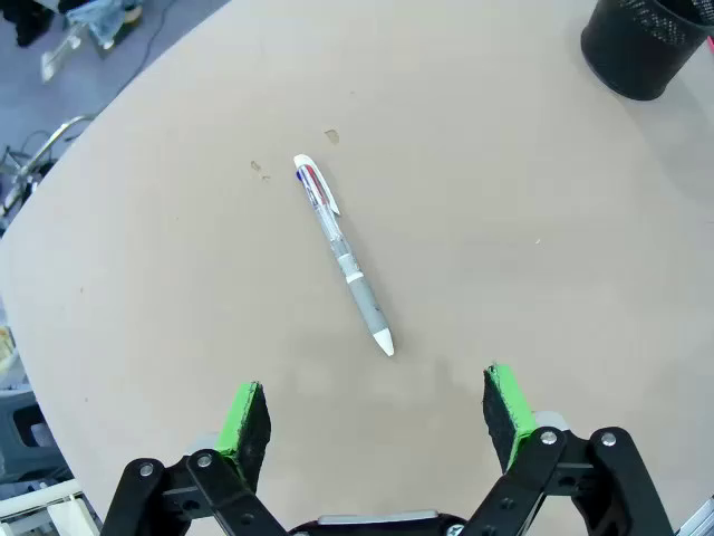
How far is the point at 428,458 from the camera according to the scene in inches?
9.20

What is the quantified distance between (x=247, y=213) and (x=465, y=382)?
0.182 meters

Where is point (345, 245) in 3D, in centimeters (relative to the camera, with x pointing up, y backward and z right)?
(1.8, -25.0, -0.7)

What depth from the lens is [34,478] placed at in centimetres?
79.0

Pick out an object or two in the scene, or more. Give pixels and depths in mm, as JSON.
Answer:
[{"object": "white pen", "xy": [344, 255], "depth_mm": 248}]

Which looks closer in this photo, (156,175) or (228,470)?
(228,470)

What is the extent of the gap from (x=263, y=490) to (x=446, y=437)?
0.132 metres

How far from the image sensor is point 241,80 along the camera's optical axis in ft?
0.930

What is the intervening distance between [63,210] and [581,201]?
0.427m

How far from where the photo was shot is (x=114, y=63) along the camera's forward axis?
1417 millimetres

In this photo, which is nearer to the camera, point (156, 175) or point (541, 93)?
point (541, 93)

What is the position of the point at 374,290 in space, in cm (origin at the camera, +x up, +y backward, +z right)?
(-1.0, -25.0, 1.1)

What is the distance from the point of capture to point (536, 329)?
0.231m

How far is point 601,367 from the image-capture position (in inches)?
8.68

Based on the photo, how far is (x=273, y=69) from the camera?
11.01 inches

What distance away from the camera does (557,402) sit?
8.79 inches

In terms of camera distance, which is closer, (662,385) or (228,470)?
(228,470)

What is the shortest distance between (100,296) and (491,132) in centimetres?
32.2
